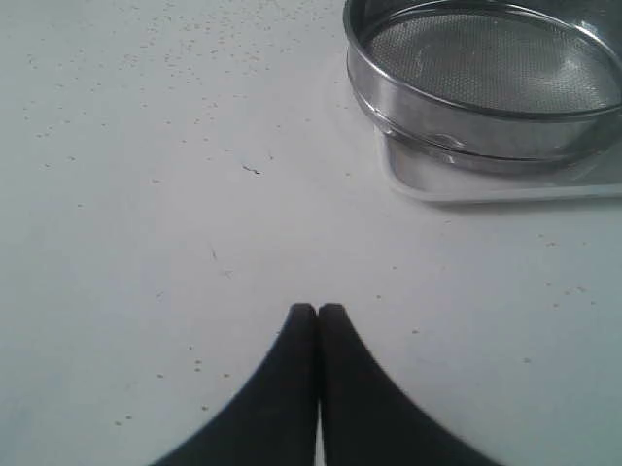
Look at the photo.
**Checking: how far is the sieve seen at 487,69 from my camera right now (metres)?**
Approximately 0.352 metres.

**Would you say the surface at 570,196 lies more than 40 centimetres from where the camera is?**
No.

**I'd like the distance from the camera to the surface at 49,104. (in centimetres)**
Approximately 37.5 centimetres.

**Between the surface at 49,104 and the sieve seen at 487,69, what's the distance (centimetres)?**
Approximately 33.3 centimetres.

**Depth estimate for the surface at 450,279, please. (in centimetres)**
Approximately 25.6 centimetres.

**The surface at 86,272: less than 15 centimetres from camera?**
No.

